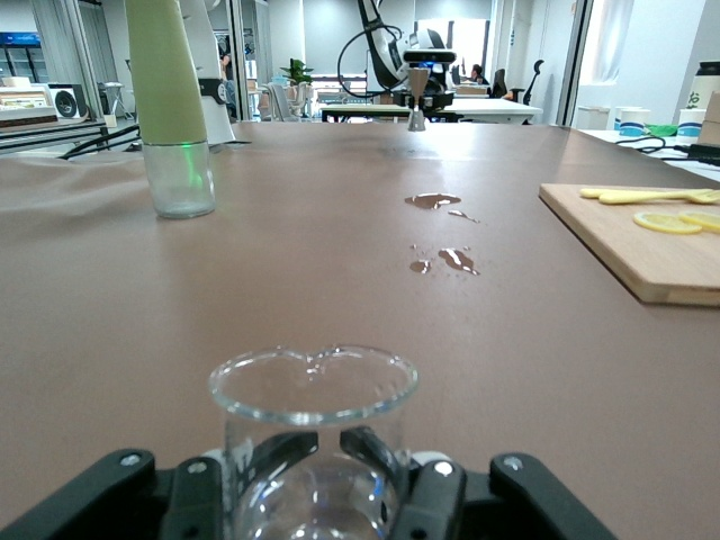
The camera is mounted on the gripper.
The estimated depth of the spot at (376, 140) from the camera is 112.9 centimeters.
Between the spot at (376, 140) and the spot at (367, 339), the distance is 94.1 centimeters.
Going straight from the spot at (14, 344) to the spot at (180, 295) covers 10.2 centimeters.
